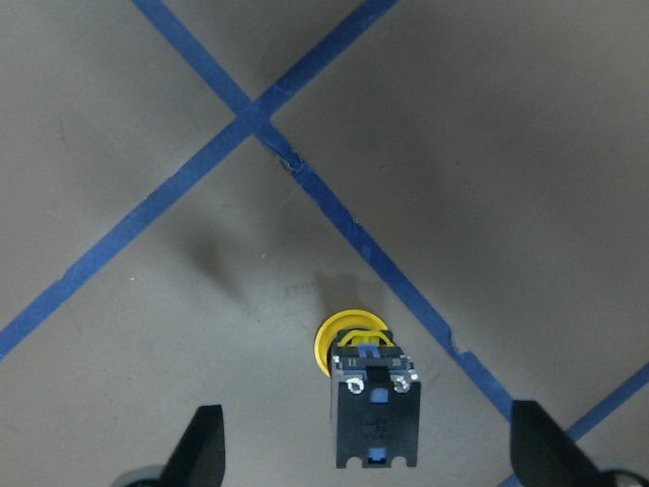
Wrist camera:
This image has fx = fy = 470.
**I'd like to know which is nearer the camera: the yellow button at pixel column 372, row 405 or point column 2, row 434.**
the yellow button at pixel column 372, row 405

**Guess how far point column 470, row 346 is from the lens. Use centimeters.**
24 centimeters

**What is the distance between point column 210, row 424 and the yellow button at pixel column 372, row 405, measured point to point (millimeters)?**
58 millimeters

